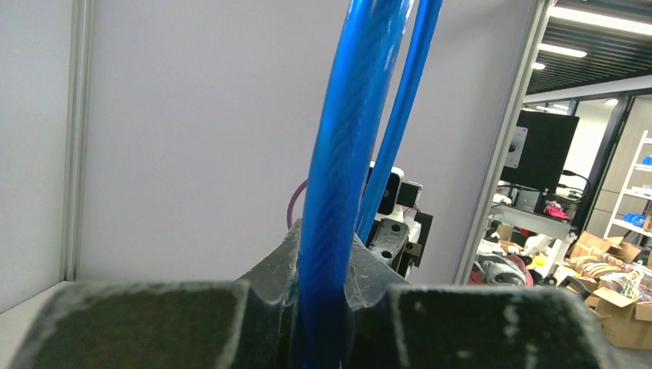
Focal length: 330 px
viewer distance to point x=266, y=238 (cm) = 87.6
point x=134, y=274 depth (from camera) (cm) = 91.4
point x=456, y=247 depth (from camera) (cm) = 84.5
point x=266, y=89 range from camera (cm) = 80.0
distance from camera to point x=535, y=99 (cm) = 549.6
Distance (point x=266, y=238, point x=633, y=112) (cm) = 536.1
